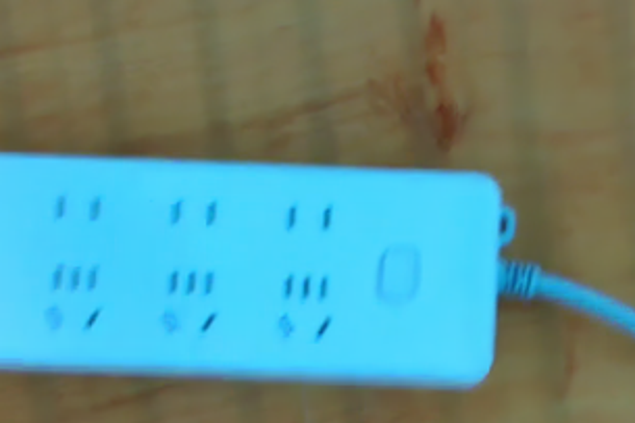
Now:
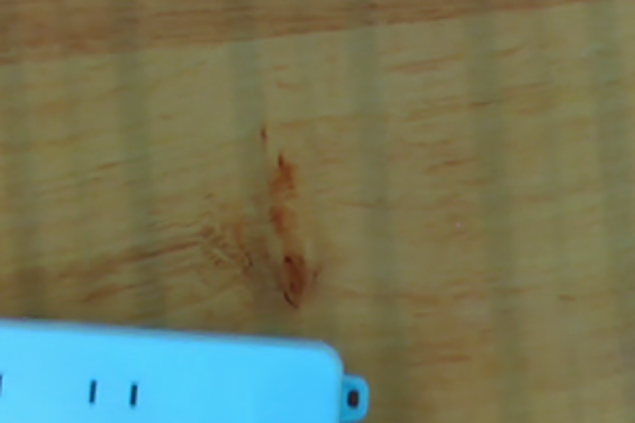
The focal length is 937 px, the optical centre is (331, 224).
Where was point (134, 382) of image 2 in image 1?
[327, 207]
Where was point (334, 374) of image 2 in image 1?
[495, 199]
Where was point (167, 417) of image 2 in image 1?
[355, 237]
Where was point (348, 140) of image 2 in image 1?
[492, 0]
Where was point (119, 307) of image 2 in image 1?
[296, 151]
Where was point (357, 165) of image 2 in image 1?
[500, 22]
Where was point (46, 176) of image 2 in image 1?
[230, 39]
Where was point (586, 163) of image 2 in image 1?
out of view
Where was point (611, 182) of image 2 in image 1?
out of view
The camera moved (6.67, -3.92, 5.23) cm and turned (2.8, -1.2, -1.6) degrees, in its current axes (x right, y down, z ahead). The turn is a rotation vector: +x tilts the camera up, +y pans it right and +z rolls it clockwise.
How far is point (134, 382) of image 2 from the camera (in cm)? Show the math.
Match in image 1: (327, 207)
Lens distortion: small
Without the rotation = (327, 207) rotated by (-2.8, 1.2, 1.6) degrees = (346, 253)
Disparity in x = 346 − 134 = 212 px
Pixels from centre = 346 − 331 = 15 px
Depth = (focal length × move right − pixels from centre × move ahead) / disparity = (937 × 6.67 − 15 × 5.23) / 212 = (6249.79 − 78.45) / 212 = 6171.34 / 212 = 29.1 cm
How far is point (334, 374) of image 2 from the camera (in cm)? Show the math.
Match in image 1: (495, 199)
Lens distortion: small
Without the rotation = (495, 199) rotated by (-2.8, 1.2, 1.6) degrees = (515, 250)
Disparity in x = 515 − 334 = 181 px
Pixels from centre = 515 − 331 = 184 px
Depth = (focal length × move right − pixels from centre × move ahead) / disparity = (937 × 6.67 − 184 × 5.23) / 181 = (6249.79 − 962.32) / 181 = 5287.47 / 181 = 29.2 cm
